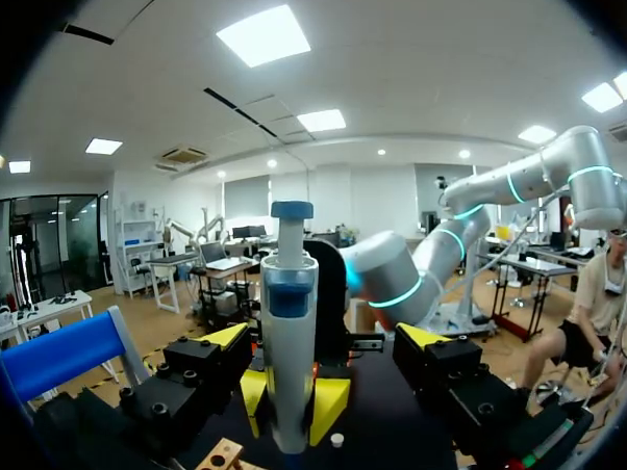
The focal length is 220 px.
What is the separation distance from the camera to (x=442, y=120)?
2563 mm

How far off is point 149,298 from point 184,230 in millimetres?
1856

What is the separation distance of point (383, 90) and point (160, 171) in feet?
16.141

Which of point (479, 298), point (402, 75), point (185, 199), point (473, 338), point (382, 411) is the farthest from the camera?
point (185, 199)

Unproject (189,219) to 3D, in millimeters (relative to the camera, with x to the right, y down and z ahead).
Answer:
(-3275, -427, 5166)

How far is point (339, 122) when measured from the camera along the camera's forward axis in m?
2.885

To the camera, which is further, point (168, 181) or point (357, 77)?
point (168, 181)

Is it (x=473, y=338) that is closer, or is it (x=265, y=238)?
(x=473, y=338)

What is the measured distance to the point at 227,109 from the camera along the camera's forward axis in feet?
7.581

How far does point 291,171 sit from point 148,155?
3.506 metres

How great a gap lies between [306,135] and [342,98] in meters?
1.304

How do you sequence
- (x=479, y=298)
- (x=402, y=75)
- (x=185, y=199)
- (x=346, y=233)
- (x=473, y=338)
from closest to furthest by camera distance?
(x=473, y=338), (x=402, y=75), (x=479, y=298), (x=346, y=233), (x=185, y=199)

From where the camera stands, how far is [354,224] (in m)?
5.152

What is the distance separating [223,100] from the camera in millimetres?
2054

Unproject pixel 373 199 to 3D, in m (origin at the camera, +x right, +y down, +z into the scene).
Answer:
(1.402, -0.853, 5.031)

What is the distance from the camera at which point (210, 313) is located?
2.285 metres

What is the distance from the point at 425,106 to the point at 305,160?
2.974m

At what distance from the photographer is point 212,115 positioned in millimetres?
2388

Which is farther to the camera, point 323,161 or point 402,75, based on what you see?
point 323,161

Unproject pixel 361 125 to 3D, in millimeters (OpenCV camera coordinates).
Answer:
(737, -1721, 3090)

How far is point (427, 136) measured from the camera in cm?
315.9

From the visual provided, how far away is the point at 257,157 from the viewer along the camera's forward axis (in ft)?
13.716

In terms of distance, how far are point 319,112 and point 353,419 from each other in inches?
119.04
